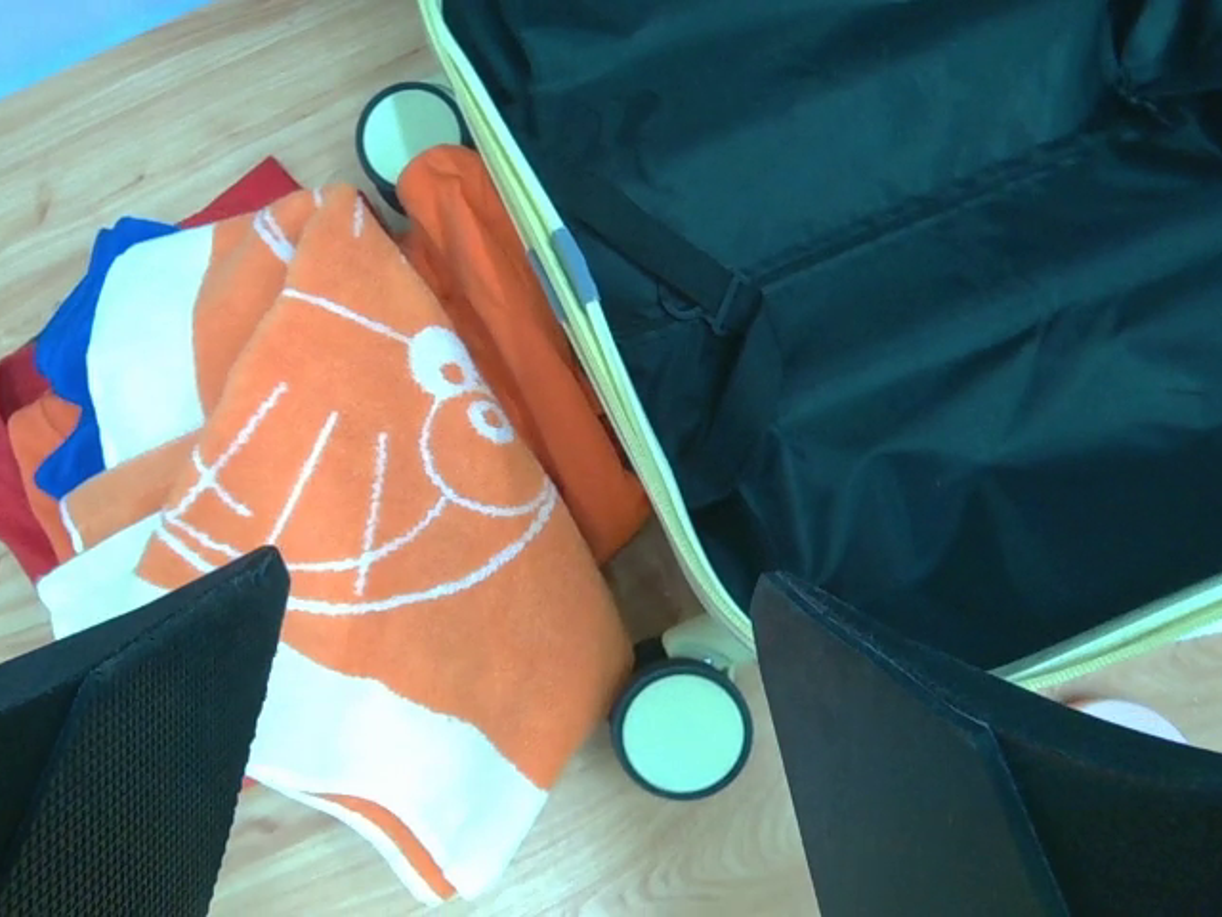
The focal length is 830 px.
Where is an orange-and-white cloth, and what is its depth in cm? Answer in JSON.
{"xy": [314, 438], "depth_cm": 31.0}
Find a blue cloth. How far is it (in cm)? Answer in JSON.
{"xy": [71, 463], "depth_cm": 37.0}
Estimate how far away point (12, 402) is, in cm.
40.9
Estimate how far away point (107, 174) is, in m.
0.47
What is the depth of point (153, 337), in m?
0.34
